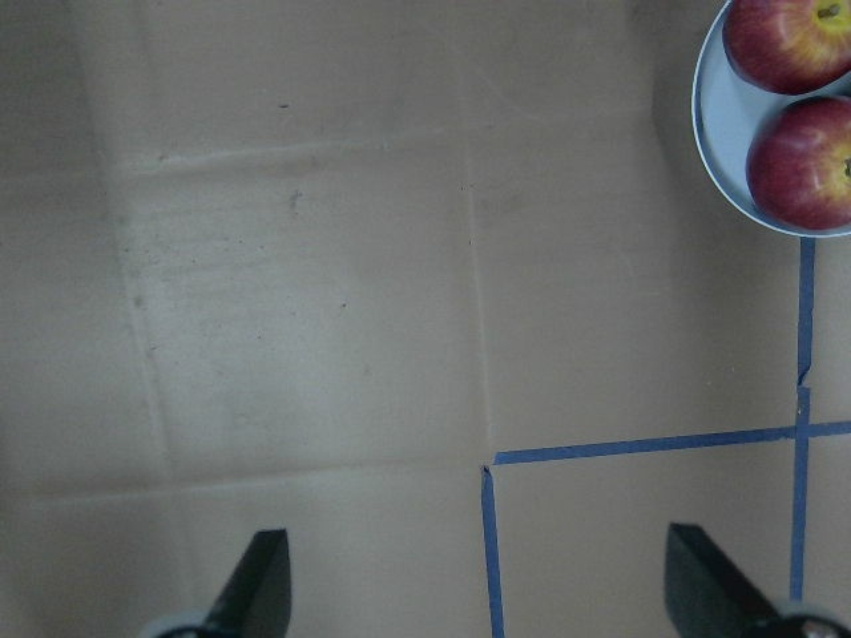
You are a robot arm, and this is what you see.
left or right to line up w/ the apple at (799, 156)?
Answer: From what I can see, right.
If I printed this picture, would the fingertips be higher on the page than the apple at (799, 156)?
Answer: No.
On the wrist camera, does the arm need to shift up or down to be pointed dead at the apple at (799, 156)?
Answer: That's a move up.
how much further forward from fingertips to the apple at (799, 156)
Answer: The apple at (799, 156) is 210 millimetres ahead.
